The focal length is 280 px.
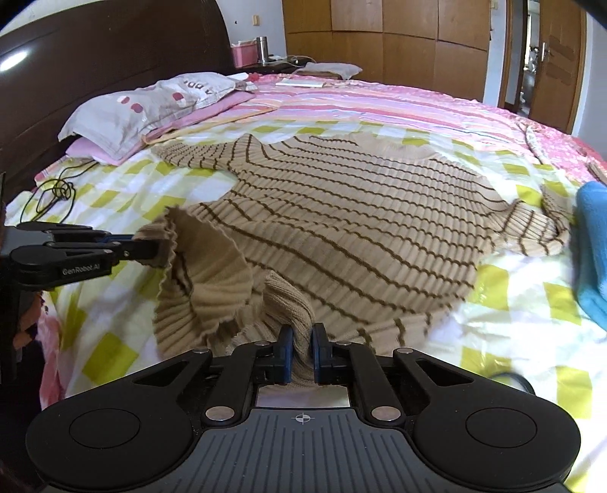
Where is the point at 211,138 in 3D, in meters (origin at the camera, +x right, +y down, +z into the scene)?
(-0.220, -0.296, 0.605)

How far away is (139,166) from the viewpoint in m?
0.531

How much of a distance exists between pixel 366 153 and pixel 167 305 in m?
0.396

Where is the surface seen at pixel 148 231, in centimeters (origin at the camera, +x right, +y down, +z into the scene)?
(-12.8, -2.6, 20.8)

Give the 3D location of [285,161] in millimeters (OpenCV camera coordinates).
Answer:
(-30, -164, 441)

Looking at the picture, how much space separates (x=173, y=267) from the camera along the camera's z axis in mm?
207

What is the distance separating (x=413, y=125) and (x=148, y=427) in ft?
2.467

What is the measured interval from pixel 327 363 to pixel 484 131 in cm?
83.7

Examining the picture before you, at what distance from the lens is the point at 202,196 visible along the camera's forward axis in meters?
0.398

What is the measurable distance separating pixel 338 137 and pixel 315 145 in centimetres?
5.2

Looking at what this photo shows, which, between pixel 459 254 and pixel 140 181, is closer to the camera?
pixel 459 254

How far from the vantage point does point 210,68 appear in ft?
3.934

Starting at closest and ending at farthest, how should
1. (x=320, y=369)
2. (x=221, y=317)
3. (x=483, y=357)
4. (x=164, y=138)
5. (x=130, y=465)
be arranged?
(x=130, y=465) < (x=320, y=369) < (x=221, y=317) < (x=483, y=357) < (x=164, y=138)

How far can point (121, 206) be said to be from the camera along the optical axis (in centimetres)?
42.6

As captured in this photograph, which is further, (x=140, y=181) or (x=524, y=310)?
(x=140, y=181)

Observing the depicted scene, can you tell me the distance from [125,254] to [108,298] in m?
0.113

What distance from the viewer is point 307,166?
429 millimetres

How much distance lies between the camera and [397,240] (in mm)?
288

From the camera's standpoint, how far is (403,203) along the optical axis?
345mm

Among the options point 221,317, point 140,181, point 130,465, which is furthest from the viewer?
point 140,181

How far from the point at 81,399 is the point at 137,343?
0.727ft

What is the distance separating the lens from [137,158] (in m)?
0.566

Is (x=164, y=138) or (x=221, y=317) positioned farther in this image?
(x=164, y=138)
